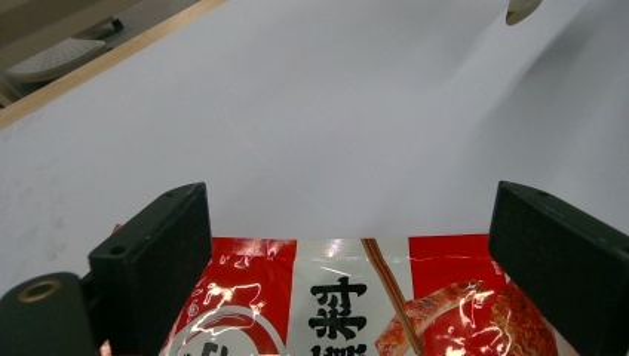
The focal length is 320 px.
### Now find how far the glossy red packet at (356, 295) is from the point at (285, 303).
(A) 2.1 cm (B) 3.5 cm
(B)

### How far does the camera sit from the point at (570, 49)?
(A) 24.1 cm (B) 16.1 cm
(A)

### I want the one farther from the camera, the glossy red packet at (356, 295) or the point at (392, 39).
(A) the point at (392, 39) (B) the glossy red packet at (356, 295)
(A)

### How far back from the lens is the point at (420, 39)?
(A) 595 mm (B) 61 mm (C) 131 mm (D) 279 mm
(D)

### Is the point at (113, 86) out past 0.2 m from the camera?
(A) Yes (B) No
(A)

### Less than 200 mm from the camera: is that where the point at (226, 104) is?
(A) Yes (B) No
(B)

